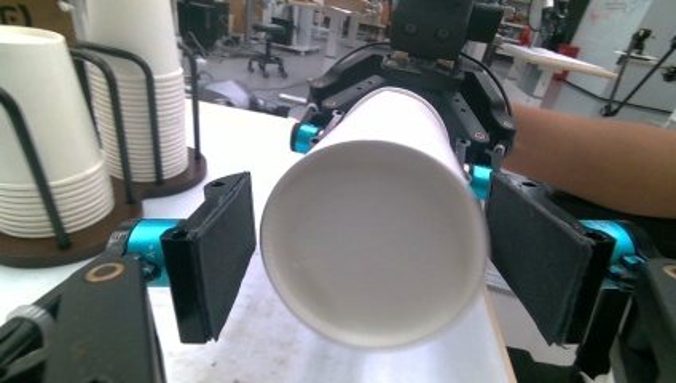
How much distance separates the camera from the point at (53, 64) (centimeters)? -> ~21.4 centimeters
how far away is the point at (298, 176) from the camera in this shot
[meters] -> ~0.083 meters
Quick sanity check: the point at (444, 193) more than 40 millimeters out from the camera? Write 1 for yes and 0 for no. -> 1
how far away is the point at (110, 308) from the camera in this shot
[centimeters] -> ~5.6 centimeters
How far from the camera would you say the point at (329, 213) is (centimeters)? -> ~8.5 centimeters
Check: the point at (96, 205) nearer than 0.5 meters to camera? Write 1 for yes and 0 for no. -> 1
